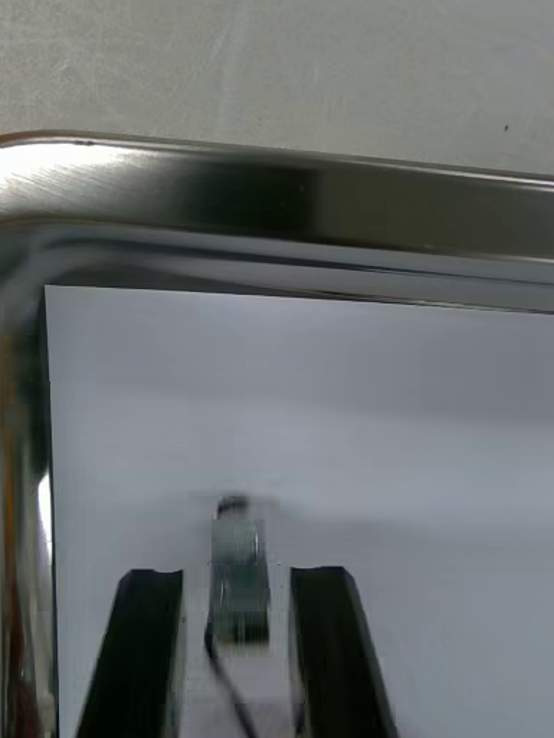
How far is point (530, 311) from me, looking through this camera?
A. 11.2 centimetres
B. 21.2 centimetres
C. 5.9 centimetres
A
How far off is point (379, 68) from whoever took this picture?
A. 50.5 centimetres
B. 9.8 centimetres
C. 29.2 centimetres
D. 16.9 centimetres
B
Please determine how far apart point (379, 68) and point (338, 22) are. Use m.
0.011 metres
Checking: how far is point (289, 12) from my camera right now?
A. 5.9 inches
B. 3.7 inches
B
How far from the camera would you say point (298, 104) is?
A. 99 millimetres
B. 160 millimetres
A
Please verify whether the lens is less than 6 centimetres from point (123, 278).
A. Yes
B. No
B
